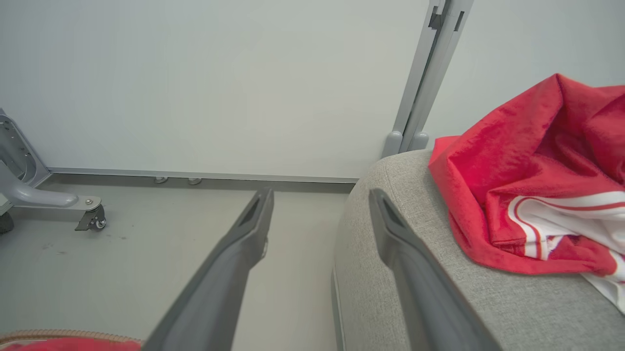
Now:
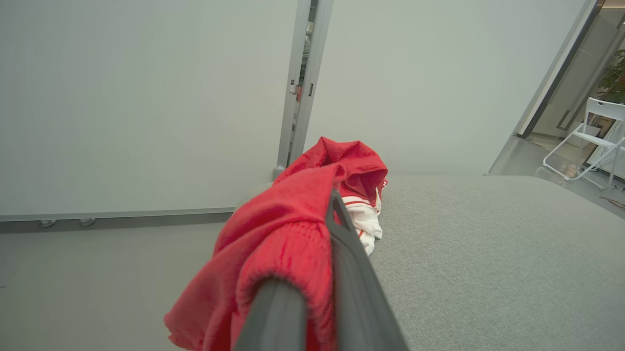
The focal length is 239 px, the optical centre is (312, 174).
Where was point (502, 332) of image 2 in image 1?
out of view
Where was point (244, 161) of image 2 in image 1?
[354, 123]
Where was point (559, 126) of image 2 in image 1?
out of view
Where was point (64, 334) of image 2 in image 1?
[172, 295]
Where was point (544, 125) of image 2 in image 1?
out of view
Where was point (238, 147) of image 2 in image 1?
[348, 106]
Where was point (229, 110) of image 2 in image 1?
[343, 56]
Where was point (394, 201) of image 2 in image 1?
out of view
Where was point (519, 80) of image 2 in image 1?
out of view
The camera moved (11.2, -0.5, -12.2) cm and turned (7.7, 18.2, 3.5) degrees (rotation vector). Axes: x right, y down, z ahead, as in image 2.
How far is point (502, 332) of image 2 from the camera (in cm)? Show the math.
In image 1: out of view, so can't triangulate
Estimated depth: about 25.1 cm
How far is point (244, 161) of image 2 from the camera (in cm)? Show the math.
In image 1: (354, 123)
Lens distortion: small
Without the rotation = (354, 123) rotated by (-7.7, -18.2, -3.5) degrees = (275, 156)
Parallax in x = 275 - 244 = 31 px
Pixels from centre = 275 - 312 = -37 px
Depth = (focal length * move right - pixels from centre * move ahead) / parallax = (239 * 11.2 - (-37) * (-12.2)) / 31 = (2676.8 - 451.4) / 31 = 2225.4 / 31 = 71.8 cm
